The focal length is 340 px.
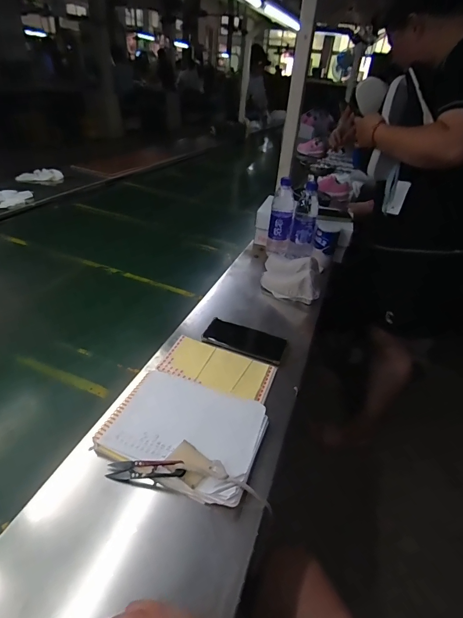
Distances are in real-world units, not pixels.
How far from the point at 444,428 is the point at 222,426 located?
126.6 cm

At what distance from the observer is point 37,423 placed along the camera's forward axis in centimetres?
92.8

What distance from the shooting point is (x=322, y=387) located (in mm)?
1590

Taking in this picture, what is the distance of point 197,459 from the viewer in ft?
1.48

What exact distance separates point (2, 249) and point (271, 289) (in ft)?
2.49

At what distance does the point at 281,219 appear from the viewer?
95.6 centimetres

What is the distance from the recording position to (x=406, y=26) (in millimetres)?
985

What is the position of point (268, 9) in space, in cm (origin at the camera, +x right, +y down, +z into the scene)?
(19.1, -156.4, 177.6)

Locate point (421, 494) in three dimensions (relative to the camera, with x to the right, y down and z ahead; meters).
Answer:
(0.775, 0.753, 1.385)

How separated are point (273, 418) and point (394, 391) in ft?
3.90

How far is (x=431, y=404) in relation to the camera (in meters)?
1.44

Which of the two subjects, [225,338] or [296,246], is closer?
[225,338]

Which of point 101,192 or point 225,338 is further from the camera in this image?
point 101,192

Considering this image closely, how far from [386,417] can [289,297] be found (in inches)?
39.09

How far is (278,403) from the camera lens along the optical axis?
54.9cm

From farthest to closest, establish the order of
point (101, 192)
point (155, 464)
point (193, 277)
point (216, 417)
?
point (101, 192), point (193, 277), point (216, 417), point (155, 464)

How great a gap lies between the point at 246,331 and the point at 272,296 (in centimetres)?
19.9

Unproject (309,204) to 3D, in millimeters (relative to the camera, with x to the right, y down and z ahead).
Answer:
(208, -279, 908)

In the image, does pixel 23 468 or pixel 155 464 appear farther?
pixel 23 468

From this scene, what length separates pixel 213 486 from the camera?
425 millimetres

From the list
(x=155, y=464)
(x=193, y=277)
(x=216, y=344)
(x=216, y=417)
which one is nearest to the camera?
(x=155, y=464)

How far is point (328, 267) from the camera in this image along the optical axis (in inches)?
39.09

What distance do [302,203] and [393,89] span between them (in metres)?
0.36
